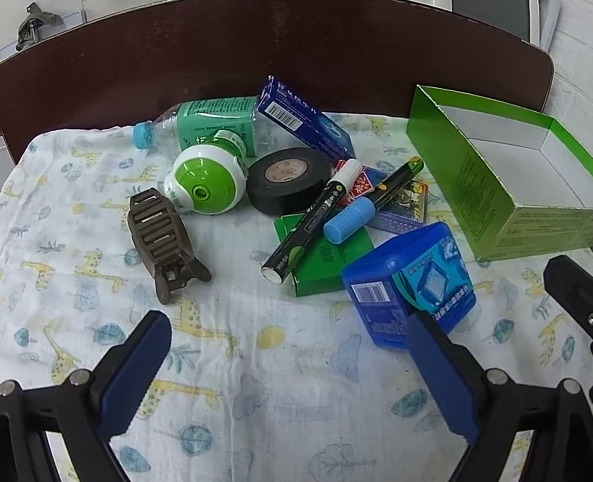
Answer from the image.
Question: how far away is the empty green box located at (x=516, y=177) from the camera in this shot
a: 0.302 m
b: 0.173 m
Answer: a

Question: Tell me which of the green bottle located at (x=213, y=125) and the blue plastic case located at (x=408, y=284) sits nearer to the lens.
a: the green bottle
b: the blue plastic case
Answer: b

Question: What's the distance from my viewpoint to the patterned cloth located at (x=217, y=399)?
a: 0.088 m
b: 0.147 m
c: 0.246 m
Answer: b

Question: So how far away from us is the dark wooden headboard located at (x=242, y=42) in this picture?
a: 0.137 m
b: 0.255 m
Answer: b

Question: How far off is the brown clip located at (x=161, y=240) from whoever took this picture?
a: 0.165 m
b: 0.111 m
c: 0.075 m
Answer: a

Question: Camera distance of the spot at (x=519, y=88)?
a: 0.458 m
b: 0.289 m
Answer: b

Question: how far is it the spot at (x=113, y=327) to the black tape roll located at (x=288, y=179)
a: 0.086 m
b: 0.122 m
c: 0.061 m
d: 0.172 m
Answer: d

